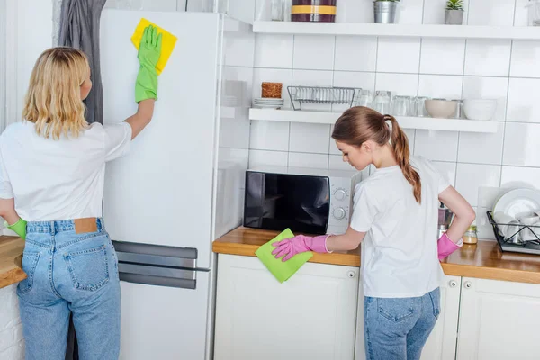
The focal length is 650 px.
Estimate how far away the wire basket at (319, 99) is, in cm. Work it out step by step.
Opposite edges: (287, 89), (360, 90)
Actual span ≈ 32.3 cm
Span in the image = √((360 − 287)² + (90 − 89)²) = 73 px
Depth = focal length × actual span ÷ span in the image = 650 × 32.3 ÷ 73 = 287.6 cm
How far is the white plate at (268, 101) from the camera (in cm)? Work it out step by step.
Opposite edges: (253, 100), (283, 101)
Actual span ≈ 13.4 cm
Span in the image = √((283 − 253)² + (101 − 100)²) = 30 px
Depth = focal length × actual span ÷ span in the image = 650 × 13.4 ÷ 30 = 290.3 cm
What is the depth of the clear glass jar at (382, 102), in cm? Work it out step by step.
Opposite edges: (382, 90), (382, 114)
Actual span ≈ 10.1 cm
Span in the image = 114 − 90 = 24 px
Depth = focal length × actual span ÷ span in the image = 650 × 10.1 ÷ 24 = 273.5 cm
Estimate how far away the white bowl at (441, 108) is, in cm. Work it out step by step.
Opposite edges: (424, 106), (457, 108)
Actual span ≈ 13.7 cm
Span in the image = √((457 − 424)² + (108 − 106)²) = 33 px
Depth = focal length × actual span ÷ span in the image = 650 × 13.7 ÷ 33 = 269.8 cm
